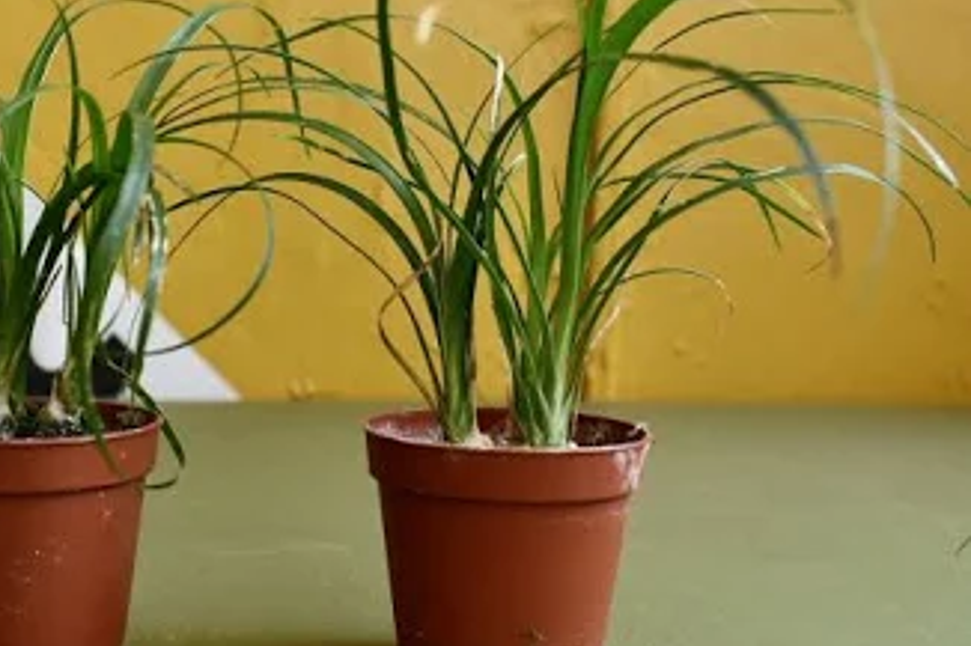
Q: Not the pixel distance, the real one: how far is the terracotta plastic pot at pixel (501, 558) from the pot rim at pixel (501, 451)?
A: 22 mm.
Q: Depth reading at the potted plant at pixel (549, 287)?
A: 470 mm.
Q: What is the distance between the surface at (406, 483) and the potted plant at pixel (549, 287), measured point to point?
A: 53 mm.
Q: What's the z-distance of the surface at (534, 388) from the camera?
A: 457 mm.
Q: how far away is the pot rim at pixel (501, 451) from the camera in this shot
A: 443 mm.
